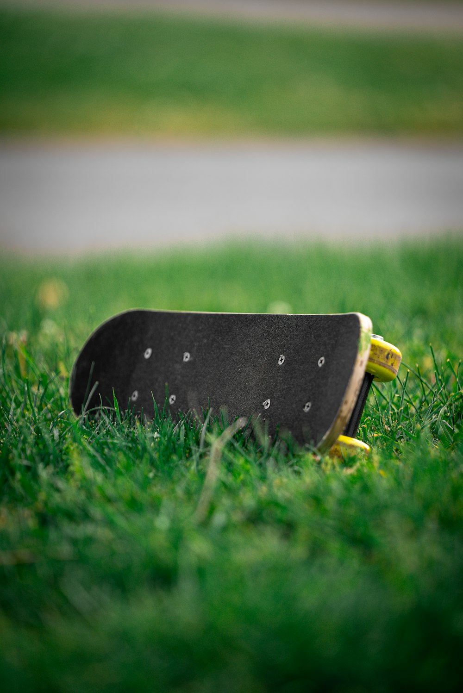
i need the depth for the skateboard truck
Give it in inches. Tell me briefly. Estimated at 35.8 inches.
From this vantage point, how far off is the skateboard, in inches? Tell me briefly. Depth: 39.3 inches.
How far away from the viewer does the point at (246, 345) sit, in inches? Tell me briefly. Maybe 39.4 inches.
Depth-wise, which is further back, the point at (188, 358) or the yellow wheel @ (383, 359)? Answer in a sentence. The point at (188, 358), it's more distant.
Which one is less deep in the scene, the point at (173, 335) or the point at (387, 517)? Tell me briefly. The point at (387, 517), I think.
